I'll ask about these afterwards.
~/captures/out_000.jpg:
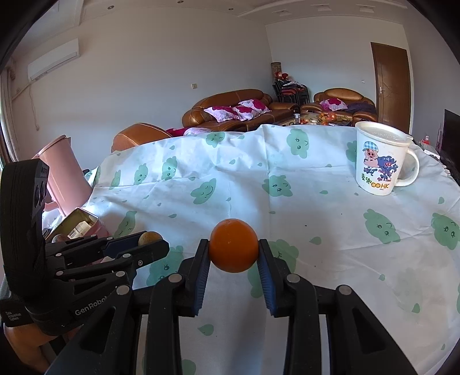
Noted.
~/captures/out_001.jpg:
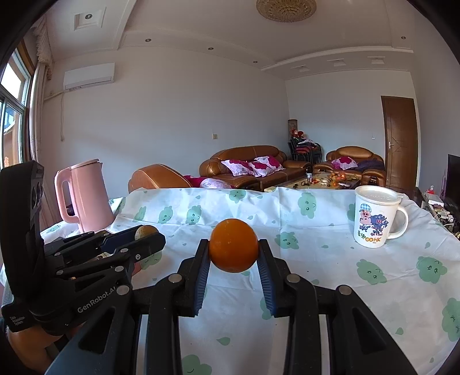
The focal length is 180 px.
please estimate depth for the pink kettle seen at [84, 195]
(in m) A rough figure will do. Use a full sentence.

The scene depth at the pink kettle seen at [84, 195] is 0.4m.

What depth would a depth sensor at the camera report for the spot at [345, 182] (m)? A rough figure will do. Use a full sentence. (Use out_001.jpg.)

Along the camera's viewing axis, the spot at [345, 182] is 1.8m out.

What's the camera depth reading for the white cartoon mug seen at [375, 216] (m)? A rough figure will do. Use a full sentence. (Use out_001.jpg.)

The white cartoon mug seen at [375, 216] has a depth from the camera of 0.2m.

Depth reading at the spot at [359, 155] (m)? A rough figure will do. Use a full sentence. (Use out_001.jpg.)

Looking through the camera, the spot at [359, 155] is about 2.9m away.

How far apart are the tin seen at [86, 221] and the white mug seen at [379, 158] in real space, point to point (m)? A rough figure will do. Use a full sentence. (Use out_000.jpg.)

The vector from the tin seen at [86, 221] to the white mug seen at [379, 158] has a length of 0.5m.

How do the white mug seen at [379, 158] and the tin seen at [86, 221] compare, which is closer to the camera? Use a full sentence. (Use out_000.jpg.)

Of the white mug seen at [379, 158] and the tin seen at [86, 221], the one in front from the camera's view is the white mug.

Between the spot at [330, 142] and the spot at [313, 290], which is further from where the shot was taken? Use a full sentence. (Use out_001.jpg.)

Of the spot at [313, 290] and the spot at [330, 142], the more remote from the camera is the spot at [330, 142].

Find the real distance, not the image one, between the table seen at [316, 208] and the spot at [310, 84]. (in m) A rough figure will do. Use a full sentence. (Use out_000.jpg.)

Taking depth into account, the table seen at [316, 208] and the spot at [310, 84] are 4.4m apart.

